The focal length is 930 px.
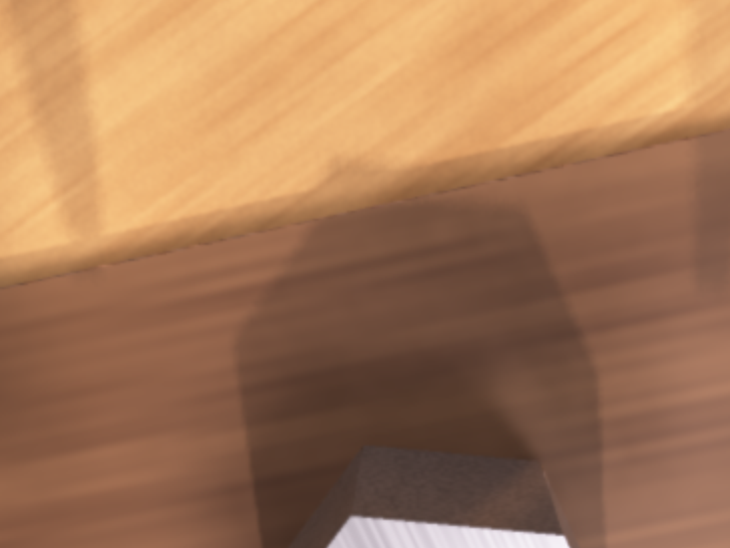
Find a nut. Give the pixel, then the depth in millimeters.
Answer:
(422, 542), 97 millimeters

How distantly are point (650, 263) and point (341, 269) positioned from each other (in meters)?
0.037

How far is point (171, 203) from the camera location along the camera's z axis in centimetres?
11.6

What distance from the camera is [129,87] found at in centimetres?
11.3

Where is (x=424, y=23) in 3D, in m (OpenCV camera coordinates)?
(0.007, -0.030, 0.109)

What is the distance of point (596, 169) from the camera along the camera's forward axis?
0.109m

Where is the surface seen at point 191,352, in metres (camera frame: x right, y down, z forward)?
(-0.021, 0.010, 0.116)

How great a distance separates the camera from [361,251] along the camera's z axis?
11.3 cm

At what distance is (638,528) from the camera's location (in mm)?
117

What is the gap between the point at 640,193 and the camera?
0.358ft

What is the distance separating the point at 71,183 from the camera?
0.116m

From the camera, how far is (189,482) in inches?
4.71
